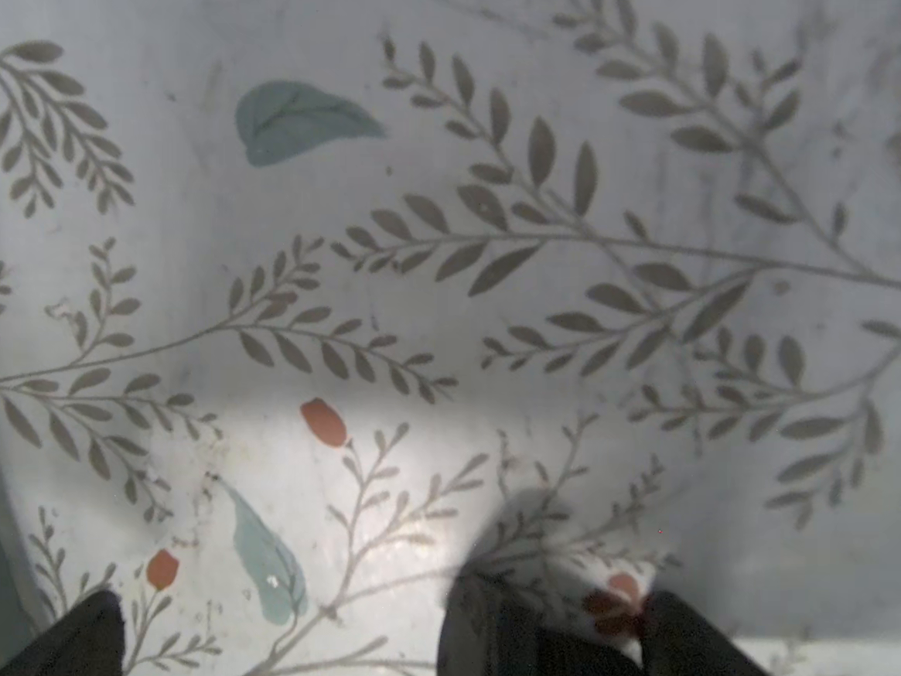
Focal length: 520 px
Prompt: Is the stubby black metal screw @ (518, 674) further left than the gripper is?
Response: no

